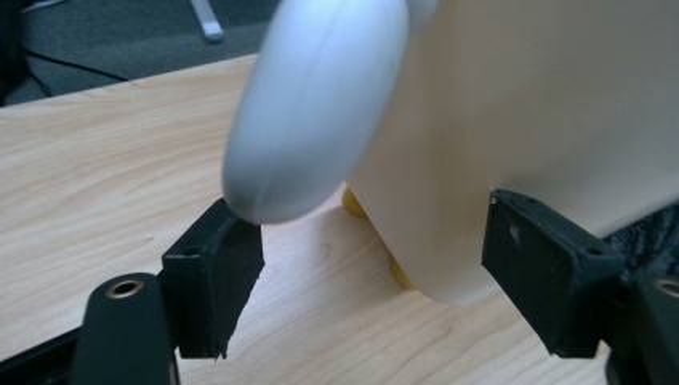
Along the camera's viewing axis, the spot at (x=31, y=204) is 25.6cm out.
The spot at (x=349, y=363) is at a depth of 22.4cm.
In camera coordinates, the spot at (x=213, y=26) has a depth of 137.4cm.
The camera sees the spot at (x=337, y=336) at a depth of 23.2cm.
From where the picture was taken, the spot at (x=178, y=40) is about 134.8cm away.
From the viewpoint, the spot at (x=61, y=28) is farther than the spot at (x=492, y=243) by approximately 121.7cm.
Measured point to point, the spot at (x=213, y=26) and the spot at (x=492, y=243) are 154.5cm apart.
